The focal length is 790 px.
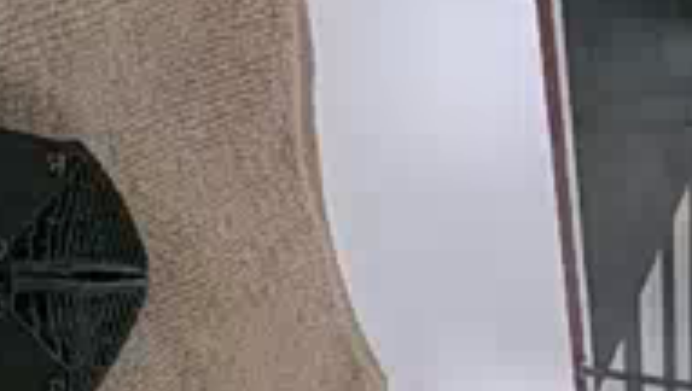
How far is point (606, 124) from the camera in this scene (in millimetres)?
3396

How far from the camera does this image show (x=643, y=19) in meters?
3.72

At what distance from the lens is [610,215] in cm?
350.4

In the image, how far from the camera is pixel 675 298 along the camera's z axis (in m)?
4.65

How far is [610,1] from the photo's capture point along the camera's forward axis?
3.36m

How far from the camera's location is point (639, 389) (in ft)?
13.57

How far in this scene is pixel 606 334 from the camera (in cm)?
357.3
